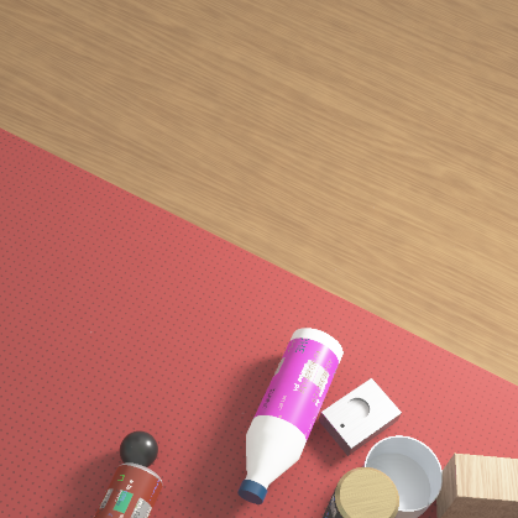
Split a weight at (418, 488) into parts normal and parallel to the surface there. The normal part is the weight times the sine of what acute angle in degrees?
90

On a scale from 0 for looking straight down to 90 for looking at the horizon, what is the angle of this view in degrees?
36

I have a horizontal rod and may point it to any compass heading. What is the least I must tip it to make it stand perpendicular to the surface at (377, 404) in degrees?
90

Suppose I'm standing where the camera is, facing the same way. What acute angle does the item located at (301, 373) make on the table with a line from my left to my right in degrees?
67

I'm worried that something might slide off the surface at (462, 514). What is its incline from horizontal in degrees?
90

